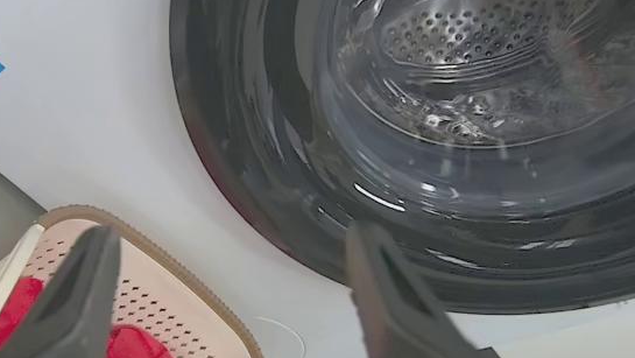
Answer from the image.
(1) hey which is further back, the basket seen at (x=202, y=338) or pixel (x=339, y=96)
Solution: the basket seen at (x=202, y=338)
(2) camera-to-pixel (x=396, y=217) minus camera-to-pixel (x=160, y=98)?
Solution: 0.072 m
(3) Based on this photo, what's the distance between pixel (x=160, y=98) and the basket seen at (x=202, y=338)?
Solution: 0.269 m
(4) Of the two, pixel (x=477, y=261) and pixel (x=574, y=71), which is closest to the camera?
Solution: pixel (x=574, y=71)
